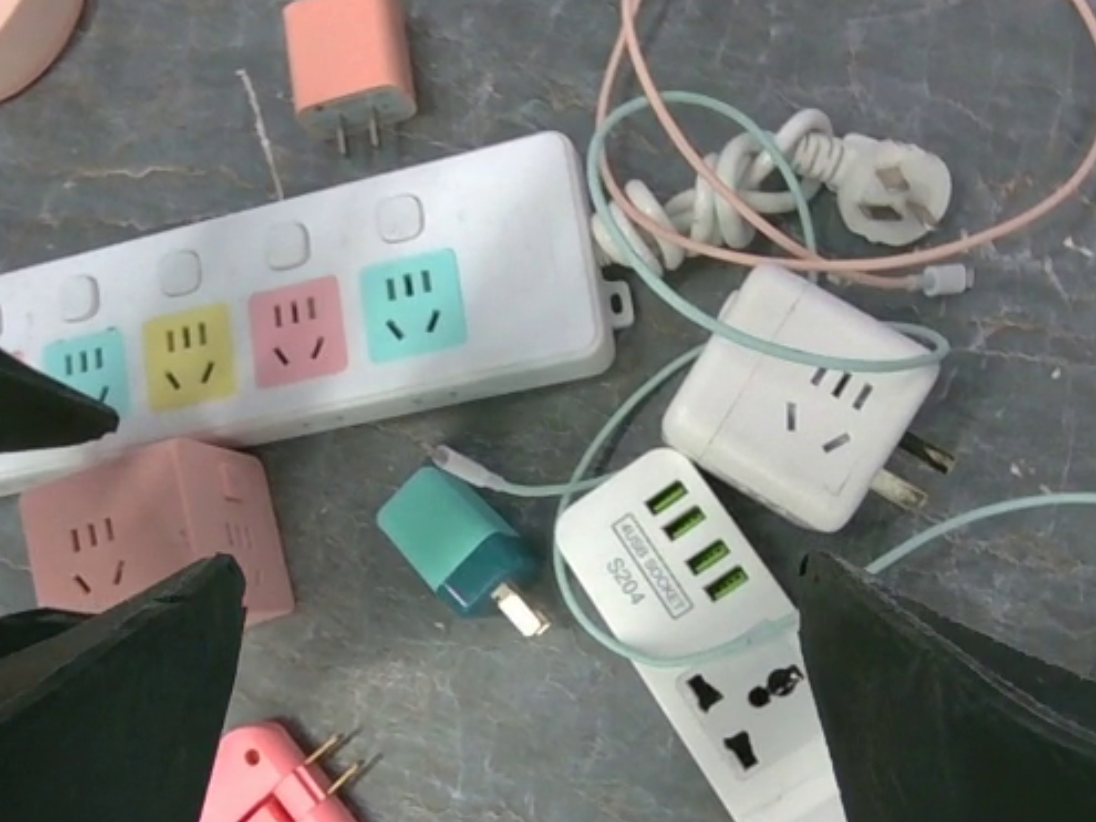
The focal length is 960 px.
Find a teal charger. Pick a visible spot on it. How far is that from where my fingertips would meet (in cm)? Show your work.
Where the fingertips would meet: at (519, 576), depth ~ 14.9 cm
Teal charger: at (463, 541), depth ~ 29.2 cm
Forward = object depth - fingertip depth = 29.2 - 14.9 = 14.3 cm
Right of the fingertips ~ -1.8 cm
Down from the fingertips ~ 0.6 cm
Total distance = sqrt(forward**2 + right**2 + down**2) = sqrt(14.3**2 + (-1.8)**2 + 0.6**2) = 14.4 cm
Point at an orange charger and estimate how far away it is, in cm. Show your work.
Pixel: (348, 54)
Edges: (289, 66), (407, 48)
Apparent size = sqrt((407 - 289)**2 + (66 - 48)**2) = 119 px
Real size ~ 4.3 cm
Depth = focal length * real size / apparent size = 960 * 4.3 / 119 = 34.7 cm
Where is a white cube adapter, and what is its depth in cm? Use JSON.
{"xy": [809, 397], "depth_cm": 25.7}
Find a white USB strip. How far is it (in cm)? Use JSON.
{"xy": [711, 641], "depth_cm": 28.0}
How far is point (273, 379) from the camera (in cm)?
32.6
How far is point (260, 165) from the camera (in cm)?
37.1
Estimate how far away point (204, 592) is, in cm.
13.2
